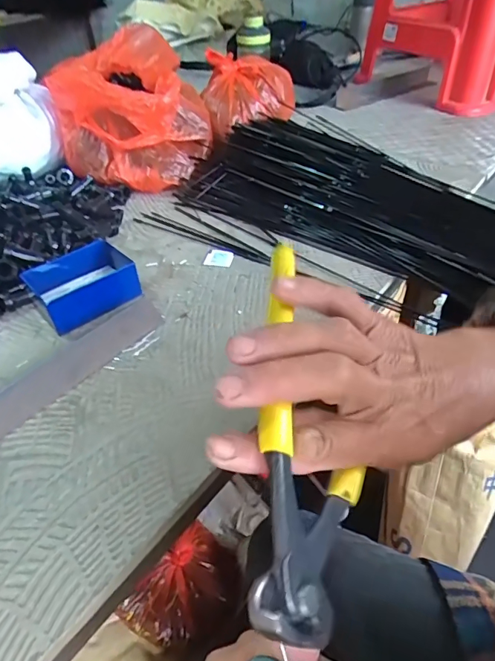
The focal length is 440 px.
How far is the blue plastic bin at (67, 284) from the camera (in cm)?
50.7
